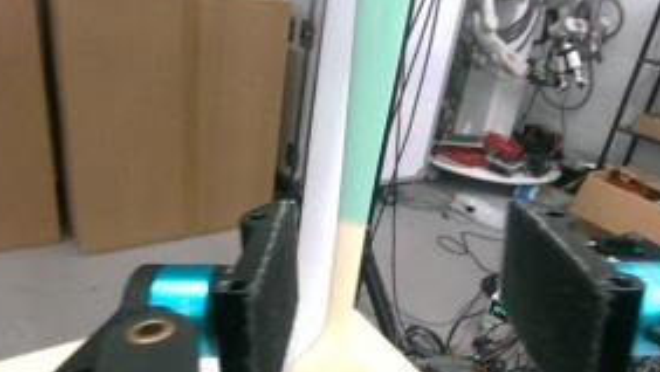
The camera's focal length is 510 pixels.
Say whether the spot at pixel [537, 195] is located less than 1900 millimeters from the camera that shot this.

No.

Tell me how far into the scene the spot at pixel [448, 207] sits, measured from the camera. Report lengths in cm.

261.1 centimeters.

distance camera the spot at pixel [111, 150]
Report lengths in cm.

165.3 centimeters.

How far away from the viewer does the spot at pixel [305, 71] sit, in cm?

213.4 centimeters.

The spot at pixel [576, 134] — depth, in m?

3.190 meters.

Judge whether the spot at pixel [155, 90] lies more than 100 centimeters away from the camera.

Yes.

